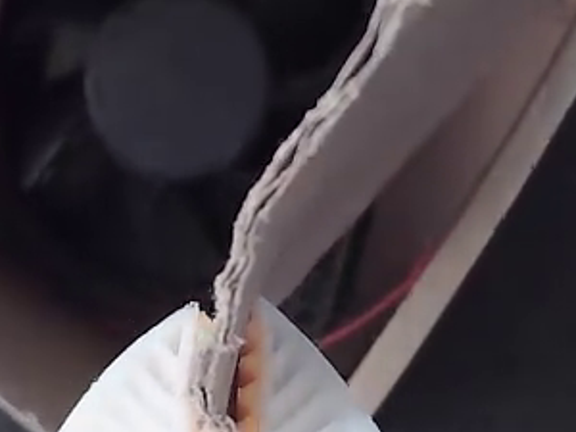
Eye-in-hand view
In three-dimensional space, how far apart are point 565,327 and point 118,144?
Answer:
0.113 m
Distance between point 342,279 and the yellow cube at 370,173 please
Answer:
yellow cube not found
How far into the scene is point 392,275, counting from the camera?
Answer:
0.249 m
